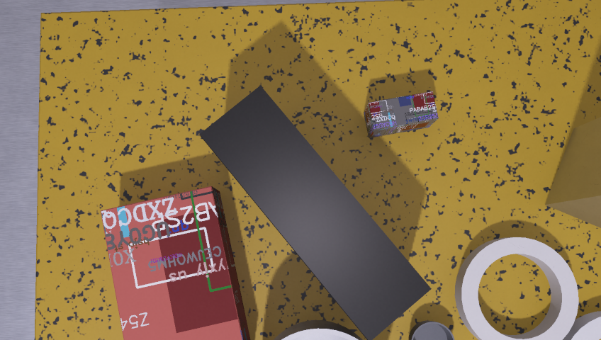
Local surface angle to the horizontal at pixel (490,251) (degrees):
0
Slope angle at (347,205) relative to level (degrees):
0
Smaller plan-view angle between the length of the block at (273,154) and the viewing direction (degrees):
39
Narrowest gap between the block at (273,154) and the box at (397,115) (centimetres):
6.2
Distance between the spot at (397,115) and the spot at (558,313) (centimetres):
23.1
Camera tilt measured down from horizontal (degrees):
83
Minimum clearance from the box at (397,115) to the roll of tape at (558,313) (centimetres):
12.3
